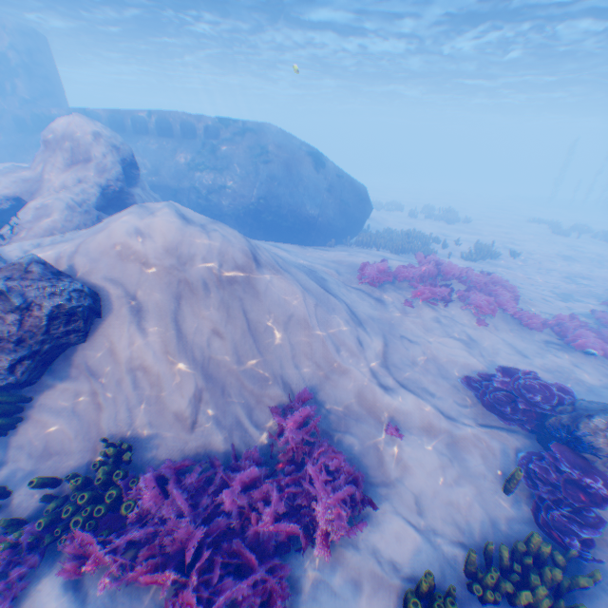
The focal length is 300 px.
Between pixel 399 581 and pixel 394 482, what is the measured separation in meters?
1.49

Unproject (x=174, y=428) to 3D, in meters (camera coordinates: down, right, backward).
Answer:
(2.37, -2.46, -5.77)

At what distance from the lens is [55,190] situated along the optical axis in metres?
9.78

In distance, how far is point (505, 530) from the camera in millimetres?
5211

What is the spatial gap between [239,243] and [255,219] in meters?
8.96

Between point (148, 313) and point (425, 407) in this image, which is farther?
point (425, 407)

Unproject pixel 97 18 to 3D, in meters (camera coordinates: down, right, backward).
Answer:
(-20.48, -14.83, -21.81)

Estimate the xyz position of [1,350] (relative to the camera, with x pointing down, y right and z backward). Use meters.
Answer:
(0.75, -4.93, -4.95)

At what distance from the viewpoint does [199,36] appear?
79.5ft

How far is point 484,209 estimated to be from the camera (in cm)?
3666

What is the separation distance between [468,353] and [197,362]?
26.1 ft

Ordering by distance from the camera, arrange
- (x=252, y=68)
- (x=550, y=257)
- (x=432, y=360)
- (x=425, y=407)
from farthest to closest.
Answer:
(x=252, y=68), (x=550, y=257), (x=432, y=360), (x=425, y=407)

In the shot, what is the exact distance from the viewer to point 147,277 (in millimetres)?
6016

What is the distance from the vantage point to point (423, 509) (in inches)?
215

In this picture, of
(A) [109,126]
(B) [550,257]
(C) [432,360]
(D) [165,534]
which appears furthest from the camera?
(B) [550,257]

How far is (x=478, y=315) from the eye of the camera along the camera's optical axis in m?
10.5

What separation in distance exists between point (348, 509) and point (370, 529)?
0.52 meters

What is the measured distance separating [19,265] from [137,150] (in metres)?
13.7

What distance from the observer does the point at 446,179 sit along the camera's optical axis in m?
77.9

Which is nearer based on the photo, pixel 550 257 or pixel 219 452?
pixel 219 452

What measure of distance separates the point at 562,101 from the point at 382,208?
31862mm

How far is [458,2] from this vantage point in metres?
16.0

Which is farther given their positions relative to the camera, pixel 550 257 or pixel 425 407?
pixel 550 257
